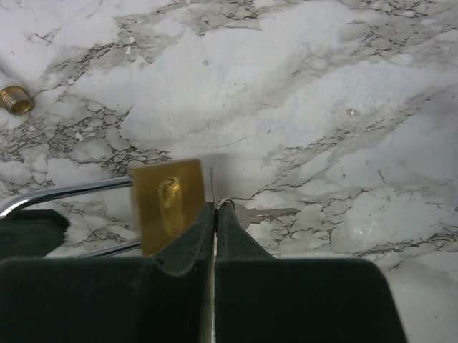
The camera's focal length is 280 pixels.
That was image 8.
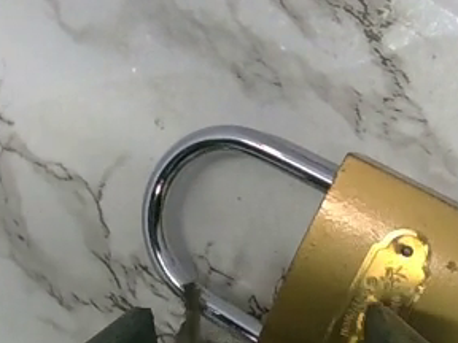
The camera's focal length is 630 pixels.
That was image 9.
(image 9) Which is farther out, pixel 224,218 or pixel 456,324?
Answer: pixel 224,218
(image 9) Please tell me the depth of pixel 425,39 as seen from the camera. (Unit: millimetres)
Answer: 158
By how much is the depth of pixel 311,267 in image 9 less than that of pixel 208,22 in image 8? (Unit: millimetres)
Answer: 55
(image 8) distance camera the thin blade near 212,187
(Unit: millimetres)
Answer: 231
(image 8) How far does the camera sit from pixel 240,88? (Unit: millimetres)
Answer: 214
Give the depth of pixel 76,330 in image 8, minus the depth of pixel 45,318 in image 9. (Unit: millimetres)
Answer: -188
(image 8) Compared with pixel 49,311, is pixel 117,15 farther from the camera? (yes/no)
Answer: yes
